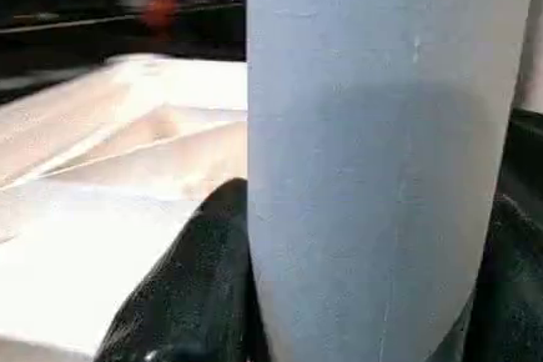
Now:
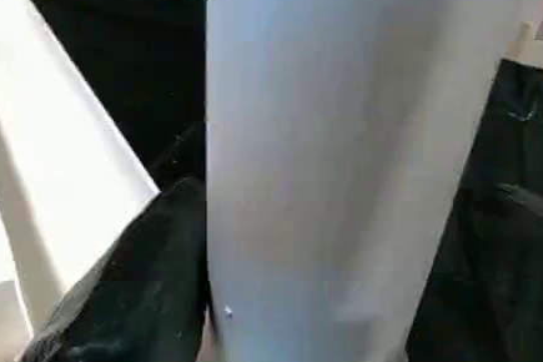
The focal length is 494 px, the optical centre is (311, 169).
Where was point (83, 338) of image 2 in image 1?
on the gripper
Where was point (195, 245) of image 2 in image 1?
on the gripper
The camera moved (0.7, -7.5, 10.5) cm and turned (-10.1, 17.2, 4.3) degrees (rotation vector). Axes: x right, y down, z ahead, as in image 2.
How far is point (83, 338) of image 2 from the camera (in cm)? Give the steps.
In image 1: it moves with the camera, so can't triangulate
Estimated depth ≈ 5.5 cm
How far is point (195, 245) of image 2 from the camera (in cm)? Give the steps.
In image 1: it moves with the camera, so can't triangulate
Estimated depth ≈ 7.3 cm
